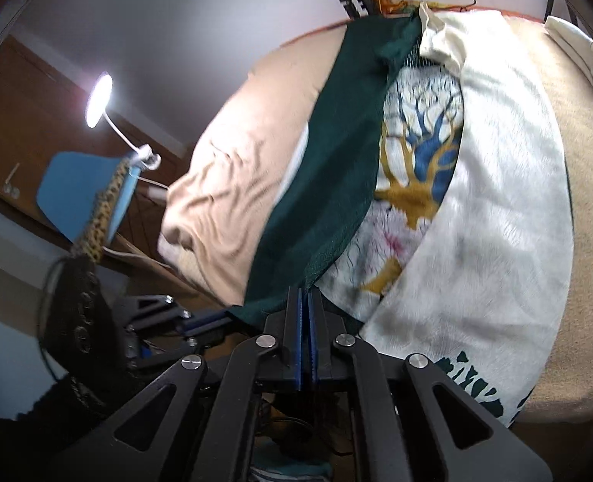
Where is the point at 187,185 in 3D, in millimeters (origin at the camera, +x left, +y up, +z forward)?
(176, 88, 345)

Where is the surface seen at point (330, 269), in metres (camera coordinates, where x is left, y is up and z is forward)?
(-0.023, -0.019, 0.158)

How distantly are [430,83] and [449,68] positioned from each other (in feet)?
0.13

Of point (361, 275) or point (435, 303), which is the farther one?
point (361, 275)

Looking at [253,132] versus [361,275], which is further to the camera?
[253,132]

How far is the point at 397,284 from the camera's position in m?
0.13

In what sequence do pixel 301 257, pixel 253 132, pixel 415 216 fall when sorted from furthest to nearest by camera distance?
pixel 253 132
pixel 301 257
pixel 415 216

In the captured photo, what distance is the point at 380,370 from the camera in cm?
6.2

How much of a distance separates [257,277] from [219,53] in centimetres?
81.8

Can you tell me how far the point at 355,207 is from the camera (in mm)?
163

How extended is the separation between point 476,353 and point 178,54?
42.83 inches

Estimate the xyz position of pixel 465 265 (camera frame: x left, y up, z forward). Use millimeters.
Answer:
(-95, -15, 108)

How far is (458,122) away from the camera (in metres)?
0.14

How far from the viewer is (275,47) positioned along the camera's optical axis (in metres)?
0.52

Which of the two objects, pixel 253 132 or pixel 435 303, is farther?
pixel 253 132

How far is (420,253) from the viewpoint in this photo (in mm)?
127

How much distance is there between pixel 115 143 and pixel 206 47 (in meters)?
0.88

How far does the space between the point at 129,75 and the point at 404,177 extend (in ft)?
4.46

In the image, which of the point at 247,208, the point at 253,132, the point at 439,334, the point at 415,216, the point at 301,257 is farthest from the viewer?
the point at 253,132

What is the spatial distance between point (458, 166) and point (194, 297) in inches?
34.31

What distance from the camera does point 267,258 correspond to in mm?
190

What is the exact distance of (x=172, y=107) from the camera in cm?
99.8

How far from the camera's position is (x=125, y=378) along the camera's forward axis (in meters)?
0.12
